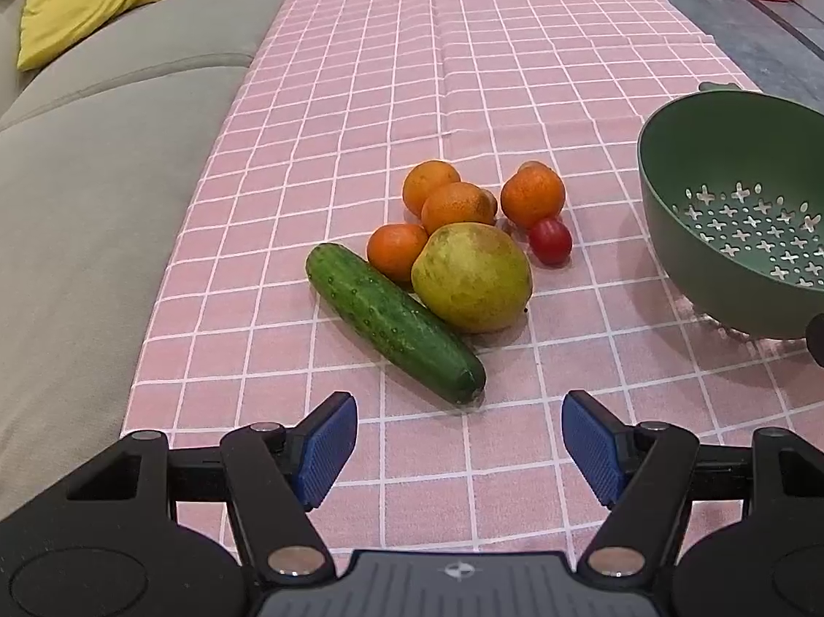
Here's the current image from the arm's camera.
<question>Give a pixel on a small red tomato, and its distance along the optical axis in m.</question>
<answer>(549,241), 0.347 m</answer>
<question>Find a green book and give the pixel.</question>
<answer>Not in frame.</answer>
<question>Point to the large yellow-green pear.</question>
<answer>(471,277)</answer>
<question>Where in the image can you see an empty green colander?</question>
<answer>(777,209)</answer>
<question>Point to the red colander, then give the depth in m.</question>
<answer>No red colander in view.</answer>
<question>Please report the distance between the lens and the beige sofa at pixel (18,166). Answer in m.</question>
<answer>0.565 m.</answer>
